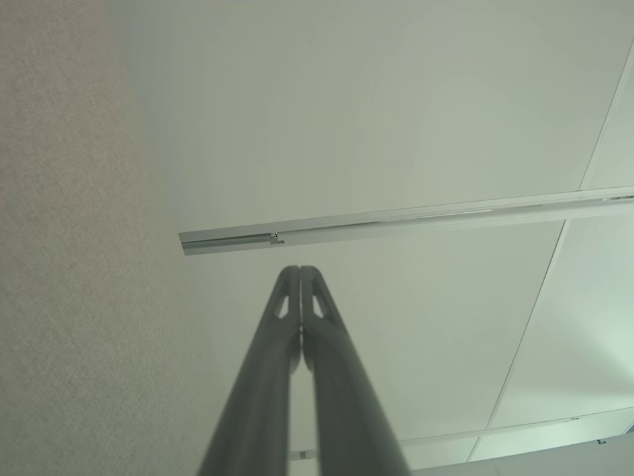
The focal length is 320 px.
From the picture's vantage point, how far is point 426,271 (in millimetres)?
690

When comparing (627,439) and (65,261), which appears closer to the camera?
(65,261)

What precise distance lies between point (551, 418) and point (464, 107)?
1.048 meters

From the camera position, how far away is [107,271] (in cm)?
24.2

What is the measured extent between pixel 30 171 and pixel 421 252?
61.9 centimetres

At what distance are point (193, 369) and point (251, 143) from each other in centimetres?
36.3

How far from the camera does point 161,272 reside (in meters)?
0.347

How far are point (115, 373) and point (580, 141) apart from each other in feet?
2.477

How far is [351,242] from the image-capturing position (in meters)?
0.643

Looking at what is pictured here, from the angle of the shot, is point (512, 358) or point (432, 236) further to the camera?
point (512, 358)

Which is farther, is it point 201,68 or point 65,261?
point 201,68

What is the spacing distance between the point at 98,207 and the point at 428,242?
567 millimetres

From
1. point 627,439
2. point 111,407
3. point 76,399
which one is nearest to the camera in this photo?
point 76,399

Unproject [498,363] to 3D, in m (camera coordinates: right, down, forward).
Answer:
(0.482, 0.334, 0.857)

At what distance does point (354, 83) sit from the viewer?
507 mm

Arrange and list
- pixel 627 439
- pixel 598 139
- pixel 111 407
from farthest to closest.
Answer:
pixel 627 439, pixel 598 139, pixel 111 407

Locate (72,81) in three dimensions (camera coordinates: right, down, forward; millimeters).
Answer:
(-181, -116, 232)

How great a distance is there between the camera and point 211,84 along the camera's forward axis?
1.674ft

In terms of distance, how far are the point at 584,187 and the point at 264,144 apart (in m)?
0.602

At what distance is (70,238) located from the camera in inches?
8.09

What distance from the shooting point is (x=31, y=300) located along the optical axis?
0.167 meters

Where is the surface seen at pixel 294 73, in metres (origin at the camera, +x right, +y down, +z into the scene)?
(-0.034, -0.250, 0.501)

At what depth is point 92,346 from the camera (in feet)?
0.694
